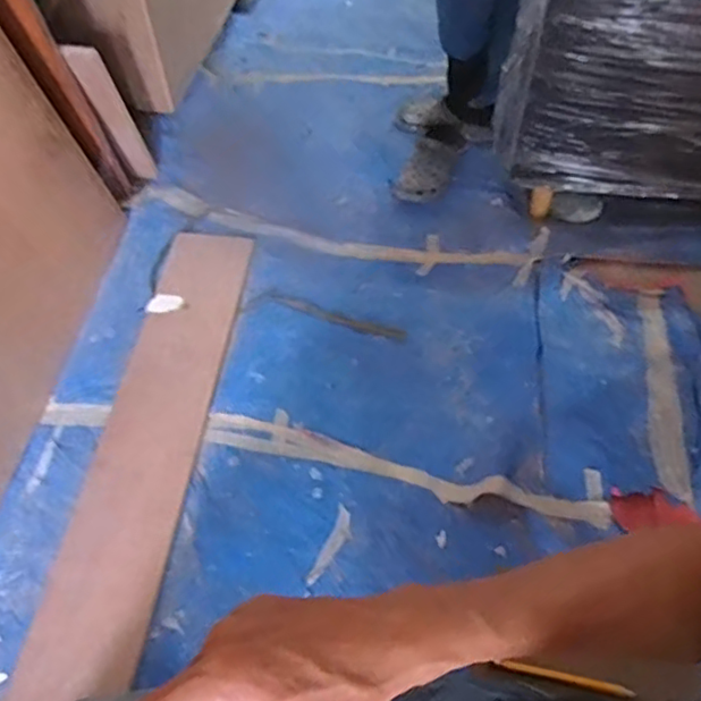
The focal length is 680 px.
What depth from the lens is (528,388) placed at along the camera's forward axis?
1.280m

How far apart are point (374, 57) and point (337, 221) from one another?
67.2cm

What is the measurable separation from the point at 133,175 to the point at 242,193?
265 millimetres

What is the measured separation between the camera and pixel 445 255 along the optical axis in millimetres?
1501

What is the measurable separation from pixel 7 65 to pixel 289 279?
2.177 feet

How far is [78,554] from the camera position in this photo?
113.5cm

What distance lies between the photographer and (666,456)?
118.3 cm

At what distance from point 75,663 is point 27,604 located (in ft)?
0.438

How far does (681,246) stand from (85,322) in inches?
49.87

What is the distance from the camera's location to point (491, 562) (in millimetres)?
1109

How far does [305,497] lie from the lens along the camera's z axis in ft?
3.896

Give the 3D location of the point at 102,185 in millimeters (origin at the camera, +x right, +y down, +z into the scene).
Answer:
(-553, -369, 1517)

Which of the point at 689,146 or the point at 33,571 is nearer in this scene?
the point at 33,571

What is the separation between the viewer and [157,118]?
1.729 metres

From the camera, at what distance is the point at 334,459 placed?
122.3 centimetres

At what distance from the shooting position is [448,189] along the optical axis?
161.2 cm

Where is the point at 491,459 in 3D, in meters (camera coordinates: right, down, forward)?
(0.247, 0.191, 1.186)

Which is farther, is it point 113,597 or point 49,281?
point 49,281

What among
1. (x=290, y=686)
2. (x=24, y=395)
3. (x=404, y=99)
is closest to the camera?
(x=290, y=686)

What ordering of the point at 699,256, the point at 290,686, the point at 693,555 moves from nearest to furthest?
the point at 290,686 → the point at 693,555 → the point at 699,256

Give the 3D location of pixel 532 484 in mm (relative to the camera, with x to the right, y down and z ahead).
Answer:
(314, 232, 1171)

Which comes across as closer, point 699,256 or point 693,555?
point 693,555

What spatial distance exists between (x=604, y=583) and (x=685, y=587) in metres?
0.045
